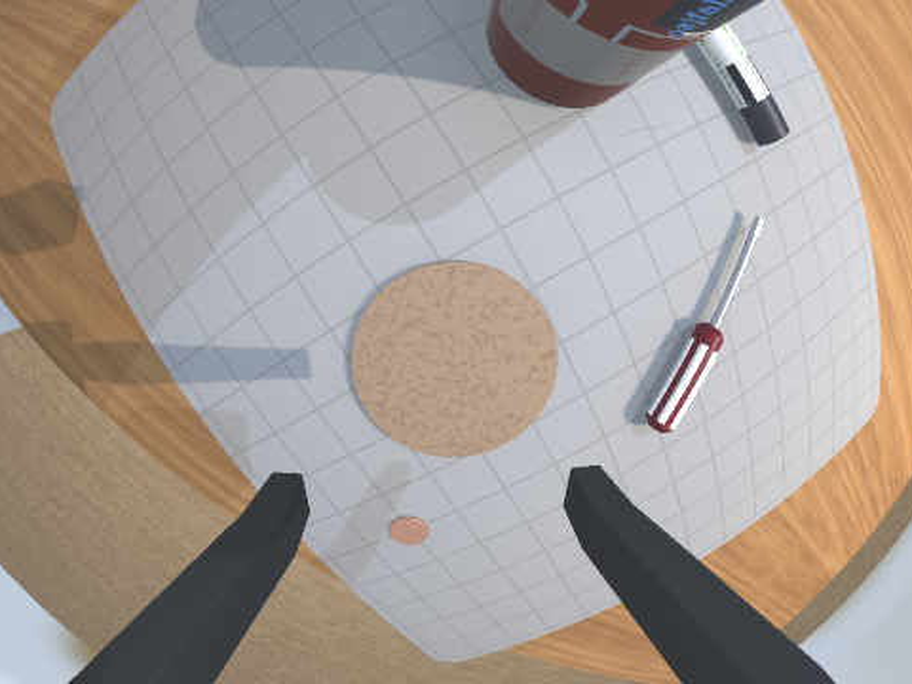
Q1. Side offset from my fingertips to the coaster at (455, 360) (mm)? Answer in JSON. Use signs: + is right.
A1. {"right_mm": 11}

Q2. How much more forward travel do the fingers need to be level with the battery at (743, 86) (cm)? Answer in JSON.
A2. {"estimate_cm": 7.2}

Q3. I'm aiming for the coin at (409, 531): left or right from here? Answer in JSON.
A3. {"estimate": "left"}

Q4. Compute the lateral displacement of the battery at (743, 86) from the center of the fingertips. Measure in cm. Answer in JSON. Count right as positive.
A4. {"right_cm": 14.5}

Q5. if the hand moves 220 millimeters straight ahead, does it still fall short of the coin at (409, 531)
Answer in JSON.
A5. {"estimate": false}

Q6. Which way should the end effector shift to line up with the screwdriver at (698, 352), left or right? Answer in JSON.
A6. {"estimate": "right"}

